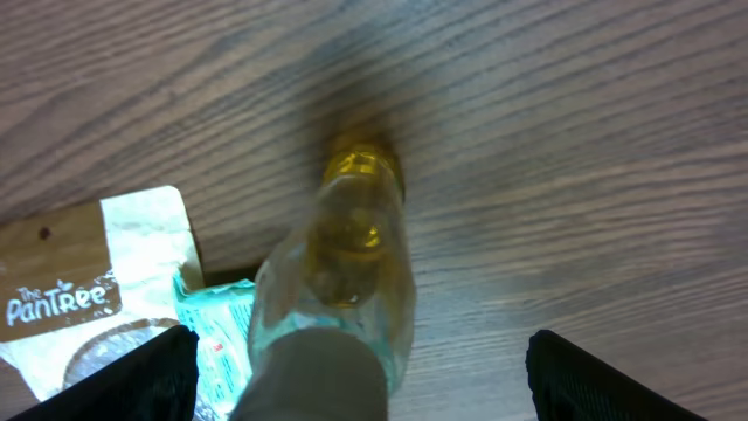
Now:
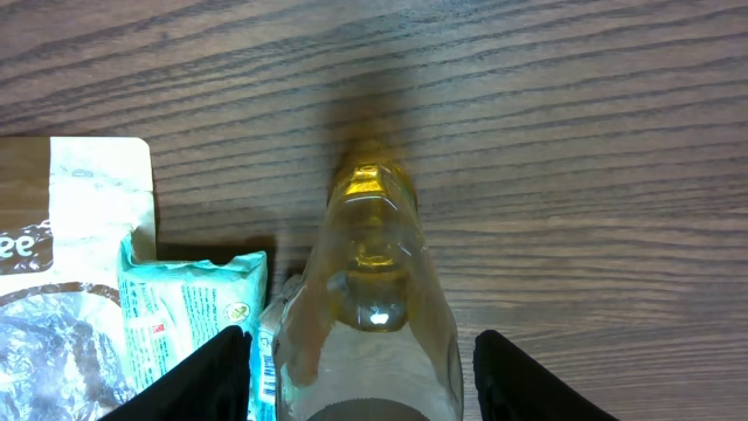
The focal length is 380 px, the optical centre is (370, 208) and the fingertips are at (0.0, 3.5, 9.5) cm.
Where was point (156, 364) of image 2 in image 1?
[222, 379]
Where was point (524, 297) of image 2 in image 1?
[548, 260]
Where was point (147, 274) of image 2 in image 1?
[198, 301]
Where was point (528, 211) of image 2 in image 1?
[532, 176]
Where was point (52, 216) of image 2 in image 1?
[114, 267]
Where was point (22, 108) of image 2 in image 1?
[75, 181]
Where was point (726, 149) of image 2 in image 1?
[721, 72]
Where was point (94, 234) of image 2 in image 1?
[150, 275]
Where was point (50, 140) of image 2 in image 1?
[101, 203]
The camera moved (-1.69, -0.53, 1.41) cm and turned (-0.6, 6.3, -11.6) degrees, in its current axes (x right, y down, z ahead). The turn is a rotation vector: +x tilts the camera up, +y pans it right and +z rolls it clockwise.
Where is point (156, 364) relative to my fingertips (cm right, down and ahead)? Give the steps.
Match in image 1: (222, 379)
Lens distortion: small
Without the rotation = (222, 379) rotated by (0.6, -6.3, 11.6) degrees = (139, 344)
Parallax in y = 344 − 364 = -20 px
Pixels from centre = 344 − 208 = 136 px
Depth = (focal length × move down − pixels from centre × move ahead) / parallax = (380 × (-0.53) − 136 × 1.41) / (-20) = (-201.4 − 191.76) / (-20) = -393.16 / (-20) = 19.7 cm
Right of the camera ≈ -11.3 cm
Down from the camera ≈ 8.1 cm
From the fingertips = (right, down, depth) − fingertips = (-11.3, 8.1, 19.7) − (0.0, 3.5, 9.5) = (-11.3, 4.6, 10.2) cm
Is that point where the fingertips would close? no
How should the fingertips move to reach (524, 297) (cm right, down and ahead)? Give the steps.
Match in image 1: (548, 260)
Lens distortion: small
Without the rotation = (548, 260) rotated by (0.6, -6.3, 11.6) degrees = (487, 283)
Parallax in x = 487 − 524 = -37 px
Pixels from centre = 487 − 370 = 117 px
Depth = (focal length × move right − pixels from centre × move ahead) / parallax = (380 × (-1.69) − 117 × 1.41) / (-37) = (-642.2 − 164.97) / (-37) = -807.17 / (-37) = 21.8 cm
Right of the camera = (x − centre x) × depth / focal length = (524 − 370) × 21.8 / 380 = 8.8 cm
Down from the camera = (y − centre y) × depth / focal length = (297 − 208) × 21.8 / 380 = 5.1 cm
From the fingertips = (right, down, depth) − fingertips = (8.8, 5.1, 21.8) − (0.0, 3.5, 9.5) = (8.8, 1.6, 12.3) cm
Is that point where the fingertips would close? no
